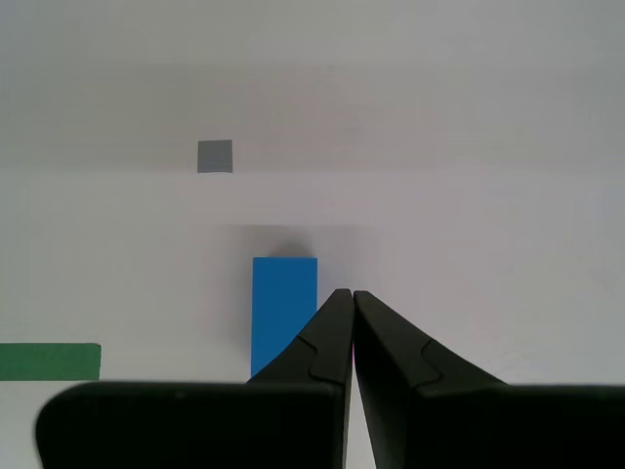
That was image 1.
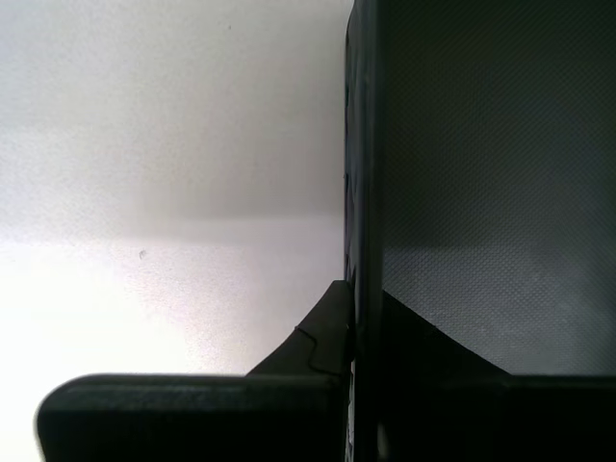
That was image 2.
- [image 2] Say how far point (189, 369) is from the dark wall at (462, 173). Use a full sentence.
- The real-world distance between point (189, 369) and the dark wall at (462, 173) is approximately 12.2cm.
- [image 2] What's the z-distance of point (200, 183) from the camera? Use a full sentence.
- The z-distance from the camera to point (200, 183) is 12.9cm.
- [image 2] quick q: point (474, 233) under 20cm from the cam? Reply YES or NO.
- YES.
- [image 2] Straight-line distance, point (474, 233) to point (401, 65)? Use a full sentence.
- Going straight from point (474, 233) to point (401, 65) covers 6.1cm.
